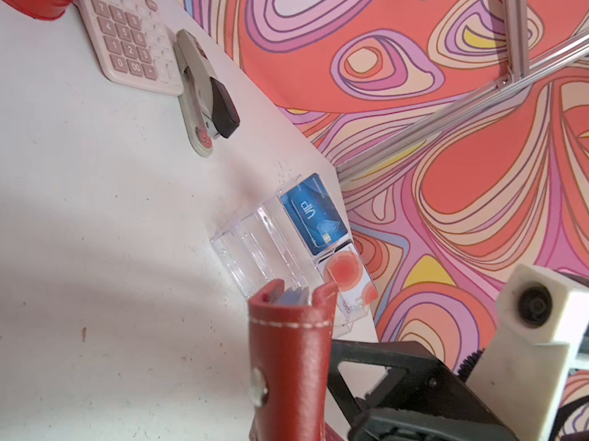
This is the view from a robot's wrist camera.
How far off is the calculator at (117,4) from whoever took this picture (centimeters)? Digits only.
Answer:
39.2
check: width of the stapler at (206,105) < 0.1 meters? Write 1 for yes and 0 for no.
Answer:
1
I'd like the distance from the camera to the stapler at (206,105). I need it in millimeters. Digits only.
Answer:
460
